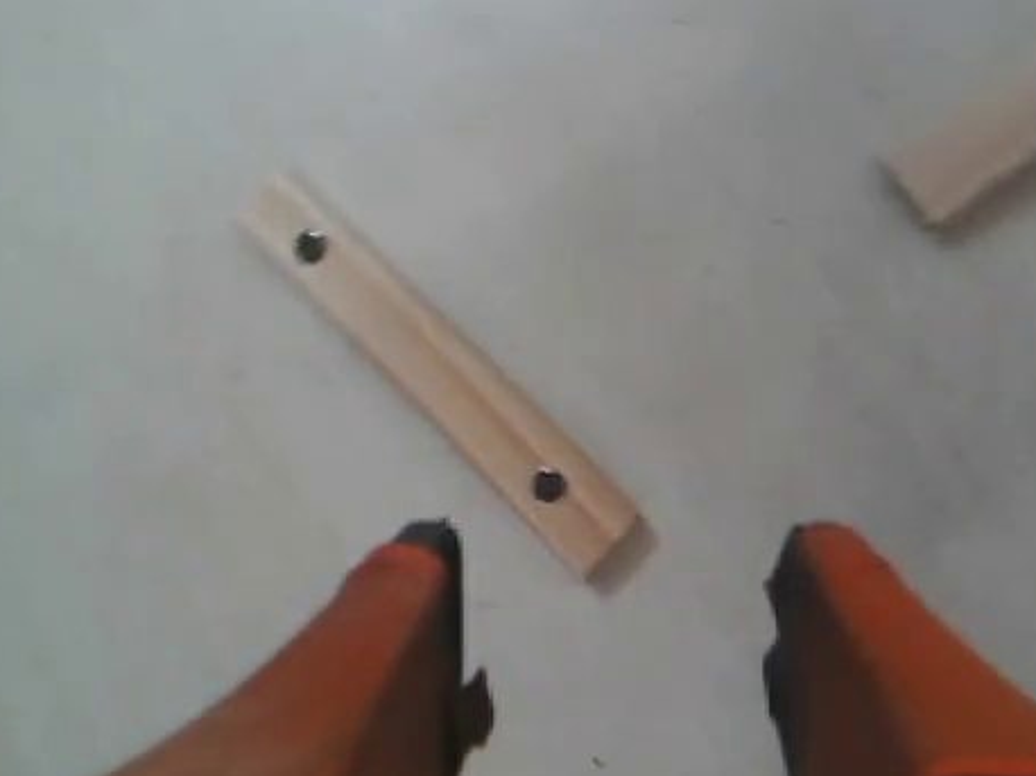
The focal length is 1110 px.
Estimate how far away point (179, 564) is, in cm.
25.8
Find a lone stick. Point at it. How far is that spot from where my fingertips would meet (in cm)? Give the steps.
Where the fingertips would meet: at (627, 603), depth: about 12.0 cm
Lone stick: at (437, 372), depth: about 24.2 cm
Ahead = object depth - fingertip depth = 24.2 - 12.0 = 12.2 cm
Right of the fingertips: about -4.2 cm
Down from the fingertips: about -1.8 cm
Distance = sqrt(ahead^2 + right^2 + down^2) = sqrt(12.2^2 + (-4.2)^2 + (-1.8)^2) = 13.0 cm
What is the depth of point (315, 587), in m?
0.251
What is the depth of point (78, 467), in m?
0.264
